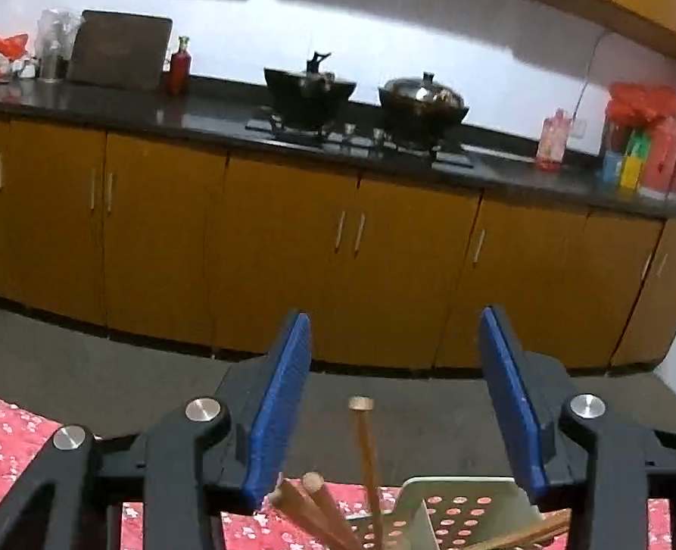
### Need depth of point (377, 139) from the camera.
a: 3.08 m
b: 4.51 m
c: 2.10 m
d: 1.43 m
d

### What is the depth value of point (520, 376)?
a: 0.18 m
b: 0.09 m
c: 0.34 m
b

### What's the 3D distance point (360, 93) to point (377, 139)?
a: 0.21 m
b: 0.12 m
c: 0.40 m
c

### Estimate depth: point (454, 124).
a: 4.74 m
b: 2.65 m
c: 0.83 m
d: 1.49 m
d

